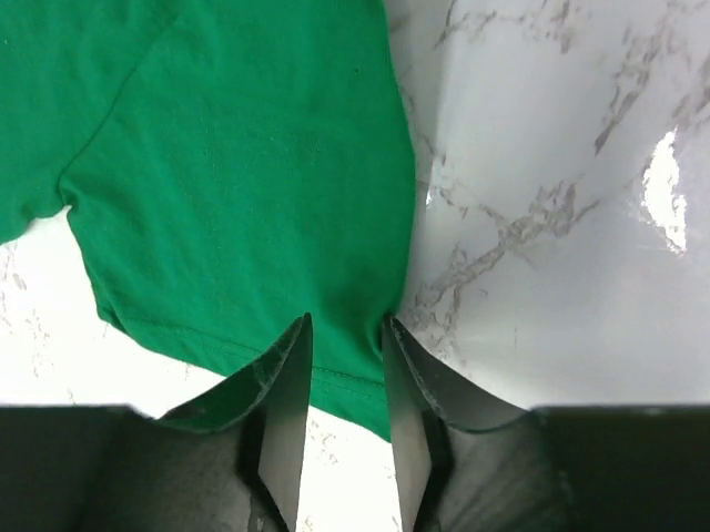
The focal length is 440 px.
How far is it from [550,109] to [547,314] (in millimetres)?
56

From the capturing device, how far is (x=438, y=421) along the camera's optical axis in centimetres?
6.4

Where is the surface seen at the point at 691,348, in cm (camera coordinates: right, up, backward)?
(8.7, -2.1, -11.0)

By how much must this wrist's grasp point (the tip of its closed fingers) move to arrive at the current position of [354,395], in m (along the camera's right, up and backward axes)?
(0.002, -0.027, -0.013)

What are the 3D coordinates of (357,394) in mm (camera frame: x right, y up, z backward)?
(2, -47, -161)

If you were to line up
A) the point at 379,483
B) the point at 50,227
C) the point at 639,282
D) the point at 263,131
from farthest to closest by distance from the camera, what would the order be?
the point at 50,227, the point at 379,483, the point at 263,131, the point at 639,282

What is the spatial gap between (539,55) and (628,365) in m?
0.085

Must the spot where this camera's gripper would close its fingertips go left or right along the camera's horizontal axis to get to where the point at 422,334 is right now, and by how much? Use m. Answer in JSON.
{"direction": "right", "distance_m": 0.025}

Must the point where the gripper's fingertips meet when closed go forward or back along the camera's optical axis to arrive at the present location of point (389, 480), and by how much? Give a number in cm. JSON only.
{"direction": "forward", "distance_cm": 3.5}

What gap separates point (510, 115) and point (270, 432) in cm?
9.2

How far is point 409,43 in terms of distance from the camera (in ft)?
0.367

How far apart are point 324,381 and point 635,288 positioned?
10.6cm

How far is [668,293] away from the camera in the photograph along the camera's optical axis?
0.352 feet

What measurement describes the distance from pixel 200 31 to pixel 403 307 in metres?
0.109

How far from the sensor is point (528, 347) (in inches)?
5.14

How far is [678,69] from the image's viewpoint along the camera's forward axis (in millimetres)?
90

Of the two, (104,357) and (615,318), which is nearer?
(615,318)

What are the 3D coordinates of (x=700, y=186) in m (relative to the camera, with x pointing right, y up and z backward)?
(0.078, 0.018, -0.096)

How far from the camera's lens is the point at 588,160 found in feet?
0.341

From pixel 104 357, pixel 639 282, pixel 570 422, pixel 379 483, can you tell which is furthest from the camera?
pixel 104 357

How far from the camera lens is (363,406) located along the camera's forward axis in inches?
6.42

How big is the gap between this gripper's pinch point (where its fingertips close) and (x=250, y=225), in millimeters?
50

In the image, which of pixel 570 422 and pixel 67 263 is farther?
pixel 67 263

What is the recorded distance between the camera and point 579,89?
9.9 cm

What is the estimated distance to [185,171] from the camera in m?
0.159
